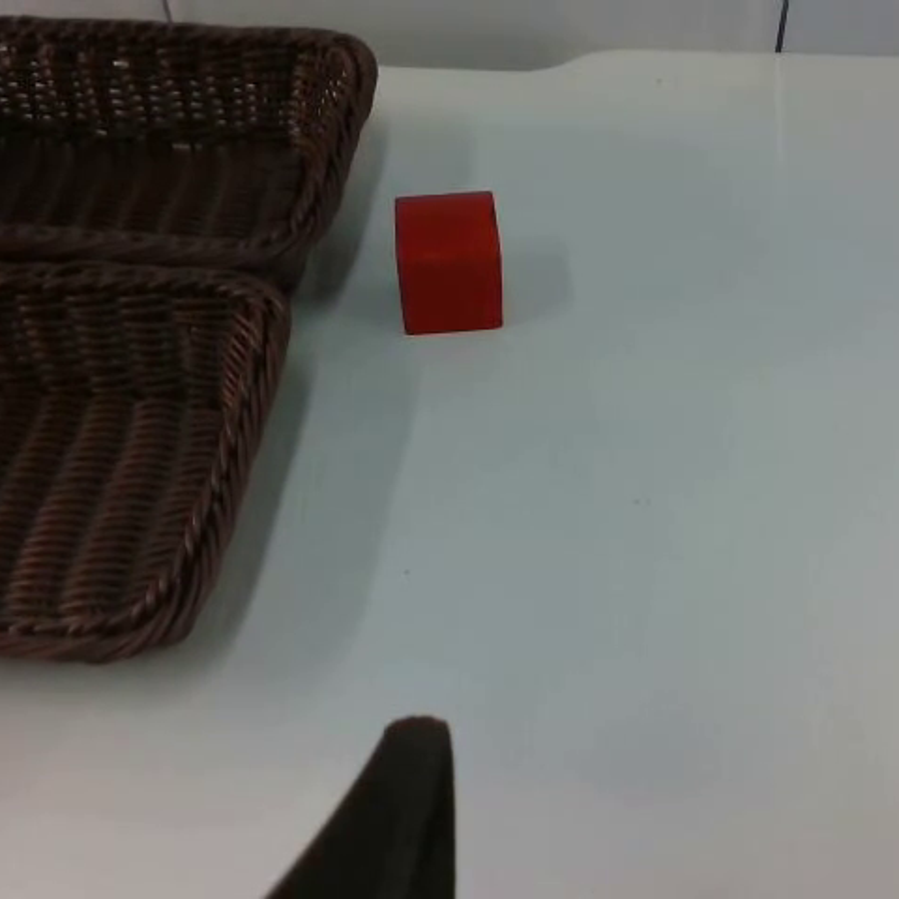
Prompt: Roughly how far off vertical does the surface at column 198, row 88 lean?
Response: 19°.

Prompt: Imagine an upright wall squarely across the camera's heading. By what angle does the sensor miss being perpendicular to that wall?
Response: 42°.

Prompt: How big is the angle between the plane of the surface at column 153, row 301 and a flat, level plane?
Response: 72°.

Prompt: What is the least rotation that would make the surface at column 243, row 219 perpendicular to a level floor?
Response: 90°.

